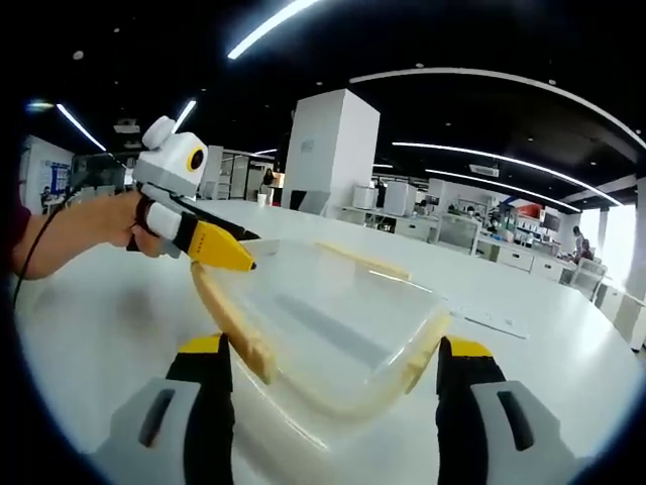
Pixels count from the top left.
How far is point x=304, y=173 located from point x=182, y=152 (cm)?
Roughly 315 centimeters

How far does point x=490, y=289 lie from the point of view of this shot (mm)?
Roughly 389 millimeters

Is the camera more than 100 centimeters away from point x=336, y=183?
Yes

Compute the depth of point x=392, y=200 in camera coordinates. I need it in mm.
Roughly 2447 millimeters

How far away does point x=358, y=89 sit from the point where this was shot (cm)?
Roughly 277 centimeters

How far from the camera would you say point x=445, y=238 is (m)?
Roughly 1.96 meters

